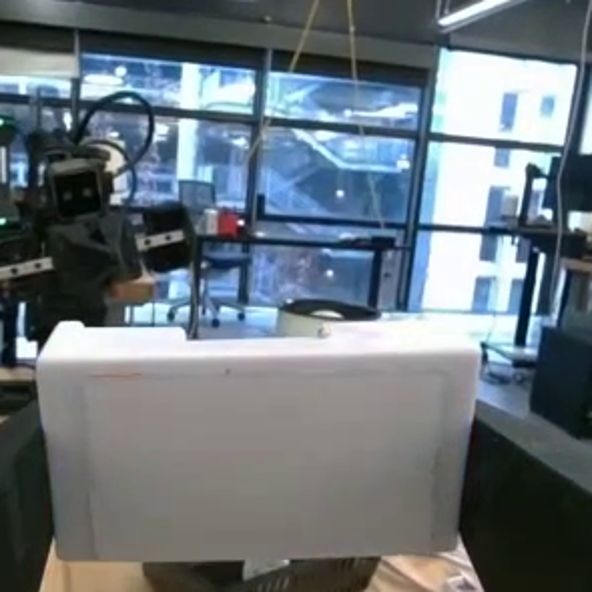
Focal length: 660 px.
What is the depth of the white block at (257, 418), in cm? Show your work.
Real size ≈ 4.0 cm
Edges: (257, 338), (257, 558)
Apparent size = 558 - 338 = 220 px
Depth = focal length × real size / apparent size = 660 × 4.0 / 220 = 12.0 cm
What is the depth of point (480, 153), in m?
4.502
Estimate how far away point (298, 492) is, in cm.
11.2
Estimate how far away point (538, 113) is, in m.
4.525
